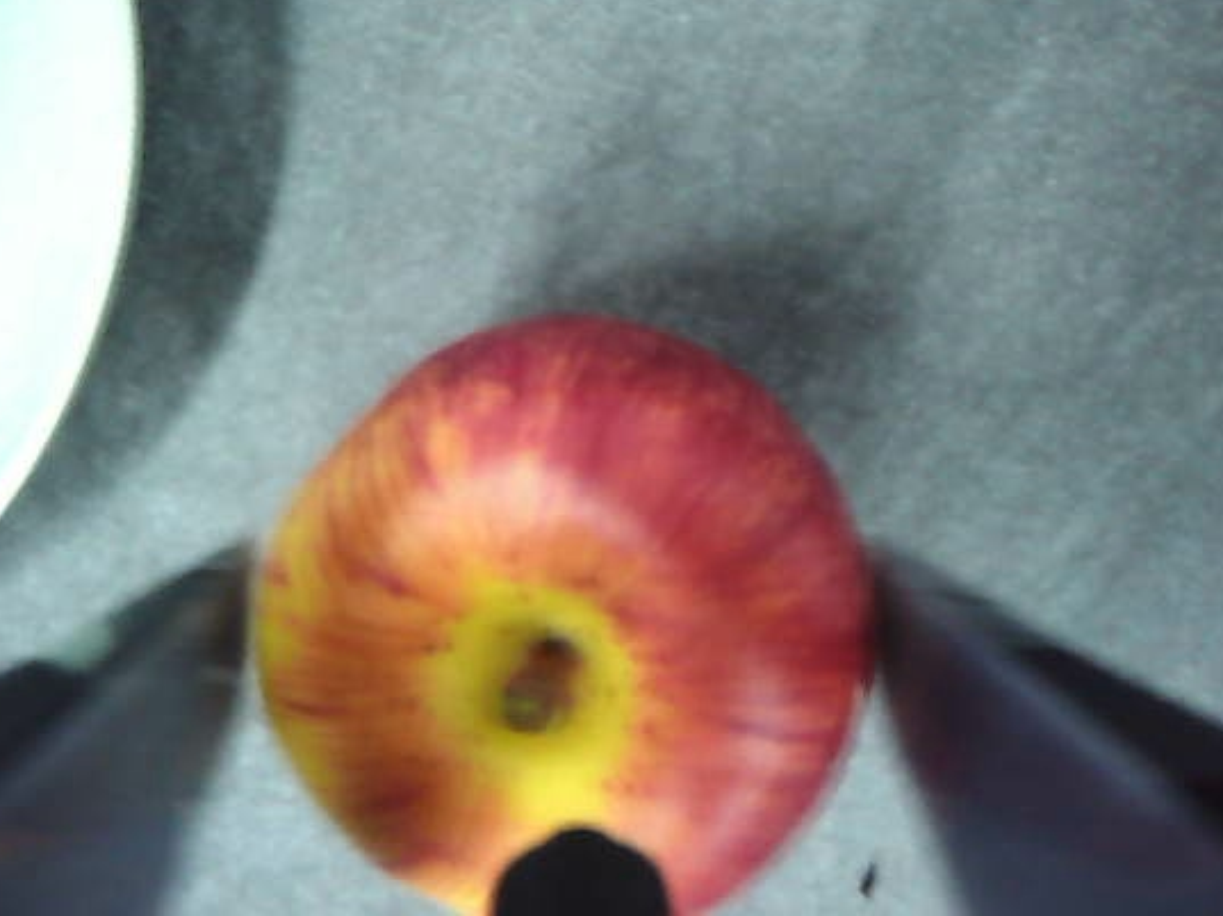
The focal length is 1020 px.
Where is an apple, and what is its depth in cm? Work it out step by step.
Position in the image: (563, 591)
Opposite edges: (358, 844), (787, 415)
Span in the image = √((787 - 358)² + (844 - 415)²) = 607 px
Actual span ≈ 6.3 cm
Depth = focal length × actual span / span in the image = 1020 × 6.3 / 607 = 10.6 cm
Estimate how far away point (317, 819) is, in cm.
17.5
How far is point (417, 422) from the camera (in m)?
0.105
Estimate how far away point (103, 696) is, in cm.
9.3
